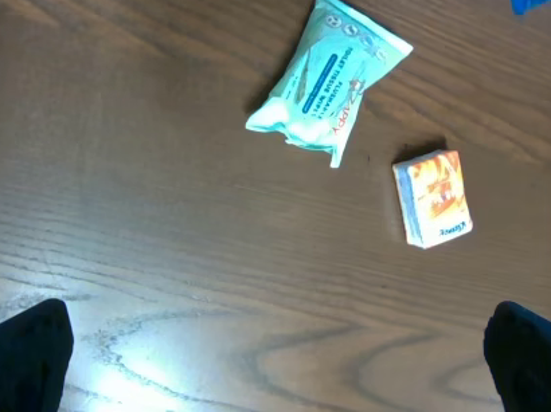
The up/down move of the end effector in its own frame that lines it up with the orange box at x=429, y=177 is 9.2 cm down.
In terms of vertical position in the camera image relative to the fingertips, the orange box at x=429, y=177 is further up.
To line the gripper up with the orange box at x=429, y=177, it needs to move 12.7 cm right.
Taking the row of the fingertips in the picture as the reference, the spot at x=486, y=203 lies above it.
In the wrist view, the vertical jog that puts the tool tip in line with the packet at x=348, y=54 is 0.8 cm up.
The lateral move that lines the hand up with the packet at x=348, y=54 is 5.4 cm right.
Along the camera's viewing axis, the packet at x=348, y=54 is 32.4 cm out.
